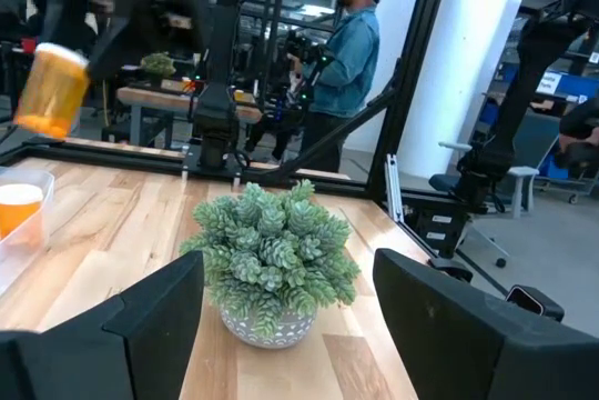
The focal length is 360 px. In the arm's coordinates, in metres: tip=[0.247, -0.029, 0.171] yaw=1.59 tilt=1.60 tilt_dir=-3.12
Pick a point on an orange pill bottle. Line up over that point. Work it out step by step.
Orange pill bottle: at (51, 90)
Going straight down, the gripper lands: below the image
Offset right in the image ≈ -0.176 m
Offset up in the image ≈ 0.187 m
Image right, in the arm's axes = (cos(yaw), sin(yaw)) = (cos(1.59), sin(1.59)) = (-0.019, 1.000)
Image up, in the arm's axes = (-sin(yaw), cos(yaw)) = (-1.000, -0.019)
Move = offset right × image right + offset up × image up = -0.176 × (-0.019, 1.000) + 0.187 × (-1.000, -0.019) = (-0.184, -0.180) m
Goal = tip + move = (0.247, -0.029) + (-0.184, -0.180) = (0.063, -0.209) m
Distance to move = √((-0.184)² + (-0.180)²) = 0.257 m
Lined up before moving (within 0.02 m)? 0.257 ≥ 0.02, so no
